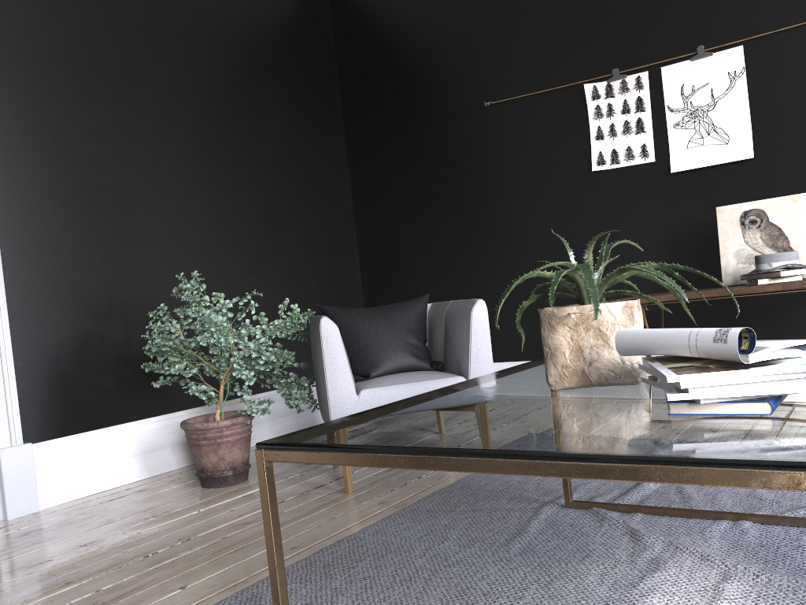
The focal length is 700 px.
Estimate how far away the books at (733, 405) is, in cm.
123.0
